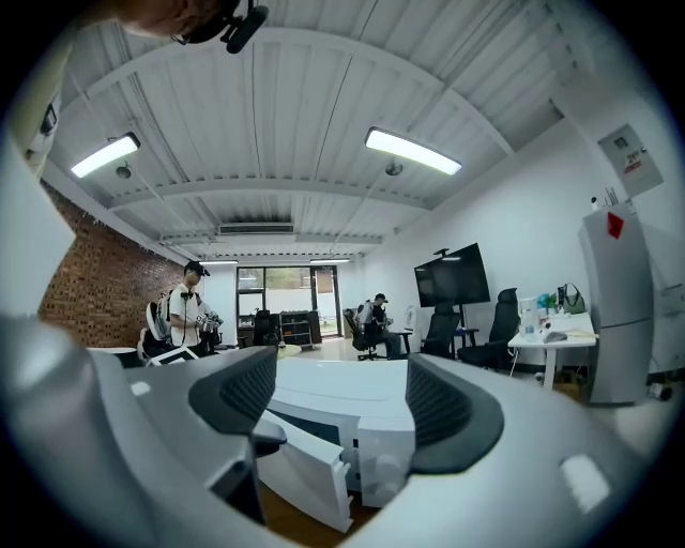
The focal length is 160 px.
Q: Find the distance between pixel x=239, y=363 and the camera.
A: approx. 0.060 m
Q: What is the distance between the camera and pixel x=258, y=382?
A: approx. 0.065 m
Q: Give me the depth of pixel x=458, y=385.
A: approx. 0.045 m
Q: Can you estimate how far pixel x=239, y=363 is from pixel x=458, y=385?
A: approx. 0.094 m
